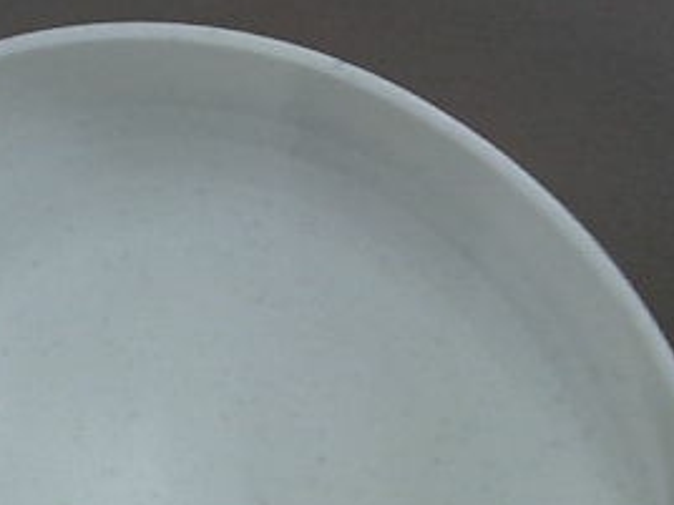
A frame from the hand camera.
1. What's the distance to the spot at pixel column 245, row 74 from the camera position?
Maybe 19.6 centimetres.
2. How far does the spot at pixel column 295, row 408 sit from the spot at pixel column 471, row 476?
3.4 centimetres or so.
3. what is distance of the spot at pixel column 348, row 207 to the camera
I'd say 21.0 centimetres.
